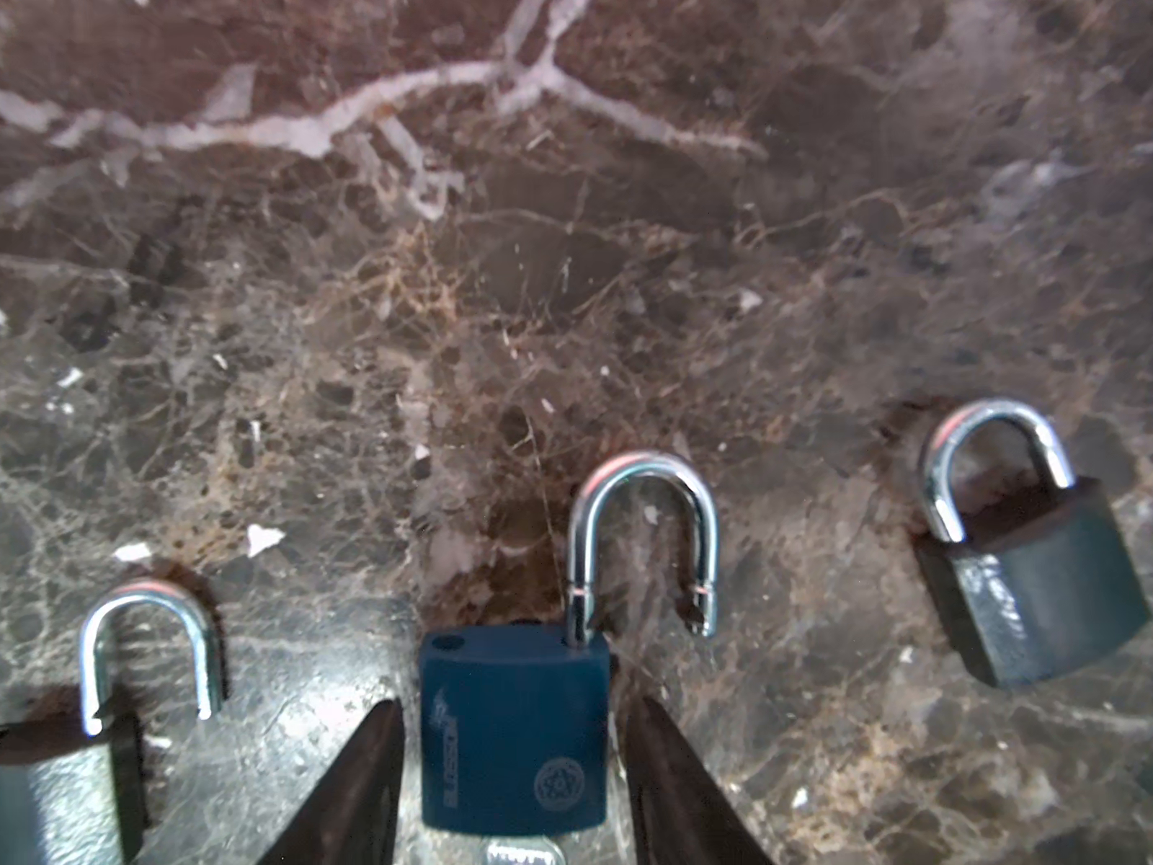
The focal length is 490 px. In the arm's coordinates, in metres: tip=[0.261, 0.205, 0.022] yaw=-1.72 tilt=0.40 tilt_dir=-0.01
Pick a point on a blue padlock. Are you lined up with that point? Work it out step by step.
Blue padlock: pixel (514, 741)
Going straight down, the gripper lands at: (505, 726)
Error right in the image ≈ 0.002 m
Error up in the image ≈ -0.002 m
Image right, in the arm's axes = (cos(yaw), sin(yaw)) = (cos(-1.72), sin(-1.72)) = (-0.149, -0.989)
Image up, in the arm's axes = (-sin(yaw), cos(yaw)) = (0.989, -0.149)
Move = error right × image right + error up × image up = 0.002 × (-0.149, -0.989) + (-0.002) × (0.989, -0.149) = (-0.002, -0.002) m
New position = tip + move = (0.261, 0.205) + (-0.002, -0.002) = (0.259, 0.203) m
Distance to move = √((-0.002)² + (-0.002)²) = 0.003 m
Lined up (within 0.02 m)? 0.003 < 0.02, so yes
